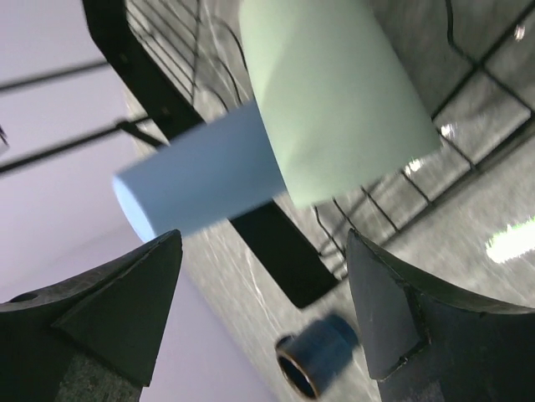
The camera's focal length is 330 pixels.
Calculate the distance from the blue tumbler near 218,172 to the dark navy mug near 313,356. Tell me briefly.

Looks like 23.3 centimetres.

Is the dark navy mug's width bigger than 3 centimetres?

Yep.

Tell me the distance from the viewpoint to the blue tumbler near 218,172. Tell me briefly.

Roughly 23.1 centimetres from the viewpoint.

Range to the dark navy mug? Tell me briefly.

Estimated at 34.7 centimetres.

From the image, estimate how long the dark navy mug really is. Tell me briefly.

Approximately 9.8 centimetres.

